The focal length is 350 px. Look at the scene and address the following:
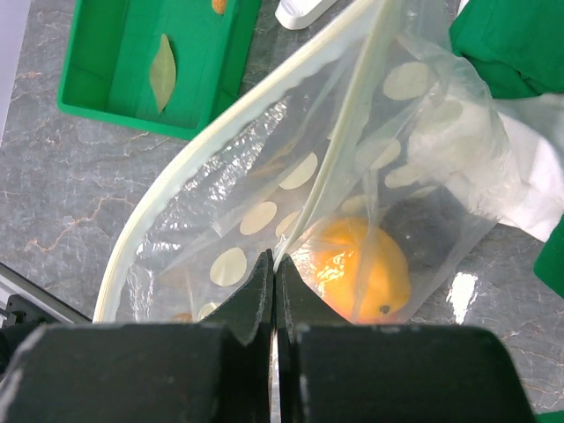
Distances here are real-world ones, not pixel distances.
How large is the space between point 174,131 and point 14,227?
41.1 centimetres

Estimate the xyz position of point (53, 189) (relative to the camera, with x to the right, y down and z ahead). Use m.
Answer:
(-0.357, -0.035, 0.536)

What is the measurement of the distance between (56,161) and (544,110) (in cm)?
62.1

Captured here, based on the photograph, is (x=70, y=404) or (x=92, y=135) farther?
(x=92, y=135)

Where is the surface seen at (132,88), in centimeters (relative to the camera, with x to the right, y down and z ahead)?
(-20.3, -17.0, 47.1)

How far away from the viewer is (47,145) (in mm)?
547

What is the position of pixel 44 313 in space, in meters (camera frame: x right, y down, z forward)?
(-0.364, 0.156, 0.526)

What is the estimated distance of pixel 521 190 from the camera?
0.894 feet

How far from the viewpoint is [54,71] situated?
0.547 meters

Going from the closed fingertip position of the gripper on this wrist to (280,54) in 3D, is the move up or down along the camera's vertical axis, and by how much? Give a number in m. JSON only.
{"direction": "up", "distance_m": 0.199}

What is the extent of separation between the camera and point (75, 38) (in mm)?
435

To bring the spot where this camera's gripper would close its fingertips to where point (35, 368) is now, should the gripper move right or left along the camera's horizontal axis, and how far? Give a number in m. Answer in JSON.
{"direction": "left", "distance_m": 0.021}

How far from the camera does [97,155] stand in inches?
19.65

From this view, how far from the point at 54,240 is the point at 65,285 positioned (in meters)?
0.075

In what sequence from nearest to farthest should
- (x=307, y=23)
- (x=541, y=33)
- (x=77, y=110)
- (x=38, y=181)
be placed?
(x=541, y=33) < (x=307, y=23) < (x=77, y=110) < (x=38, y=181)

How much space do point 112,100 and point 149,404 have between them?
53.9cm

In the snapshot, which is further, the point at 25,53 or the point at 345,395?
the point at 25,53

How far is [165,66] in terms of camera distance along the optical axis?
445mm

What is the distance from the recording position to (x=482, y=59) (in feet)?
0.910

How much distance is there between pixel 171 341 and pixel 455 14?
385 millimetres

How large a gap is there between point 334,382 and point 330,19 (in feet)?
1.322

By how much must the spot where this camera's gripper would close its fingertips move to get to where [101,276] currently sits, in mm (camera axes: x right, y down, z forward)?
(-251, 70, 337)

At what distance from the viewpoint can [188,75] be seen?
1.421ft

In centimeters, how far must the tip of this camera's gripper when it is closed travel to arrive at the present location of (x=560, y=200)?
23.6

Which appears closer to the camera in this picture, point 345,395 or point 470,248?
point 345,395

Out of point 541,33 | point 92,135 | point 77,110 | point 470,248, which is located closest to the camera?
point 541,33

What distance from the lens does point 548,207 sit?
0.856 feet
